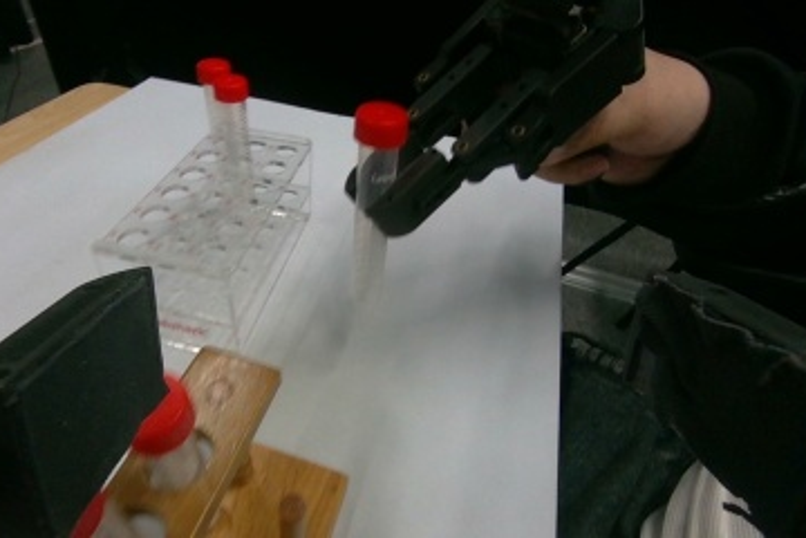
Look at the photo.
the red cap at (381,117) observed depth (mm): 187
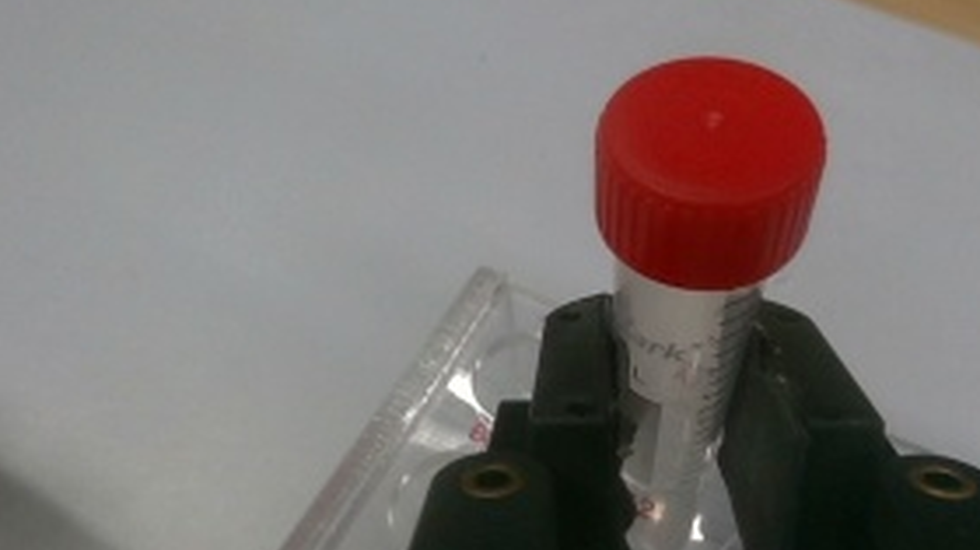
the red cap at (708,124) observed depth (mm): 55
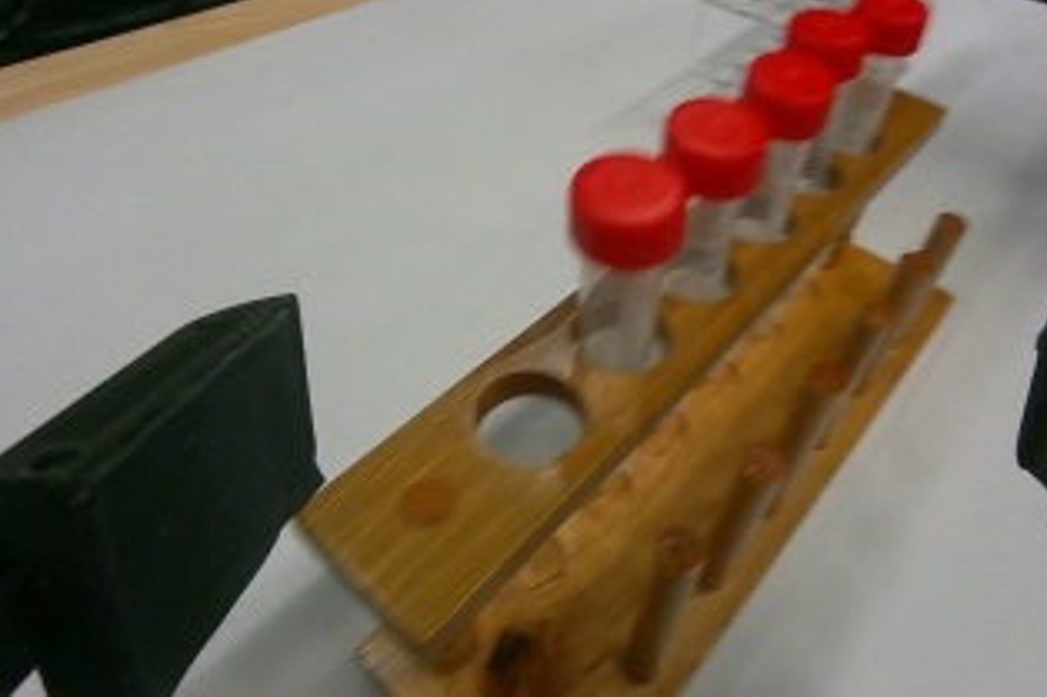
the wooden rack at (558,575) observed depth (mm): 195
